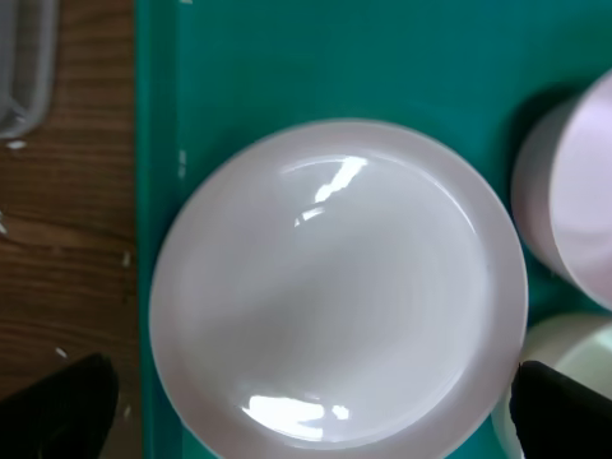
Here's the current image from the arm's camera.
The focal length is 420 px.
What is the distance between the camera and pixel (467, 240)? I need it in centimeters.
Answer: That's 22.4 centimeters.
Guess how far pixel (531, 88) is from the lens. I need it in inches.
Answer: 8.8 inches from the camera.
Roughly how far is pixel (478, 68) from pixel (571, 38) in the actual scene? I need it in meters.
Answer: Close to 0.057 meters.
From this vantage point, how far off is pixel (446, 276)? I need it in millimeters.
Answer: That's 226 millimeters.
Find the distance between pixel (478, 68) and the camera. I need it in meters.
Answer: I'd say 0.218 meters.
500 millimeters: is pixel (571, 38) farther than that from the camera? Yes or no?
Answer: No
